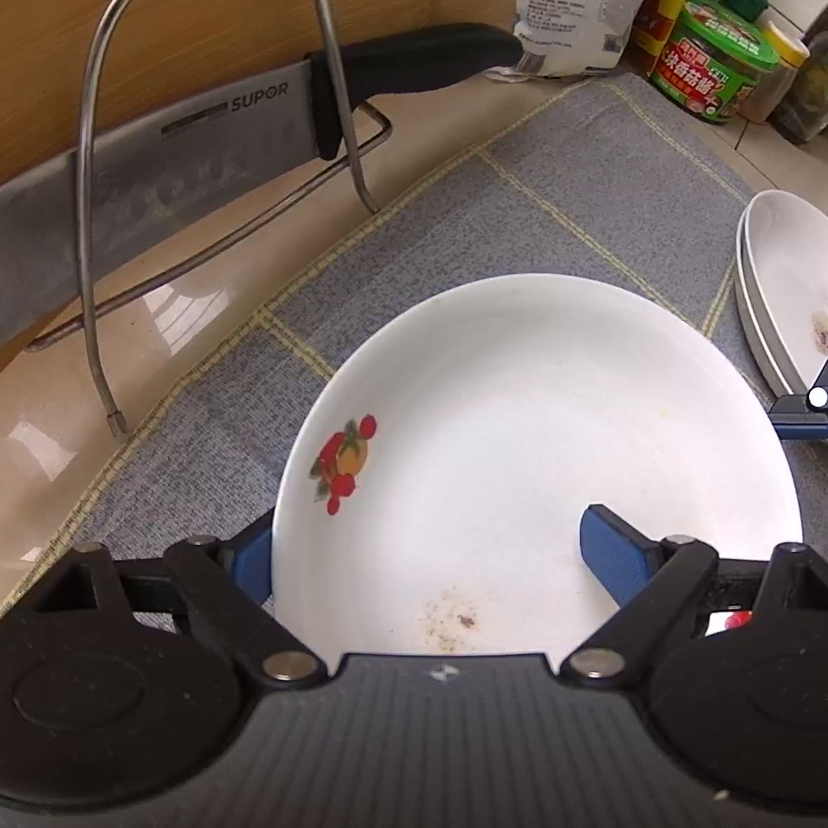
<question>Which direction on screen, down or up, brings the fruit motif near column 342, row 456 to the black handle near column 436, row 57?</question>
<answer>Up.</answer>
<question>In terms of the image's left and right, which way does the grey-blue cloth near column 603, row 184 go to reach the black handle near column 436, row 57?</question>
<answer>Left.</answer>
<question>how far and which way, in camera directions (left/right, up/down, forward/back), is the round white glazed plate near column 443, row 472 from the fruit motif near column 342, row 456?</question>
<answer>3cm to the right; 1cm down; 2cm forward.</answer>
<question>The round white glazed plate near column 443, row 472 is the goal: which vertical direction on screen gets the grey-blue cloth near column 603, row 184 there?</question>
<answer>Down.</answer>
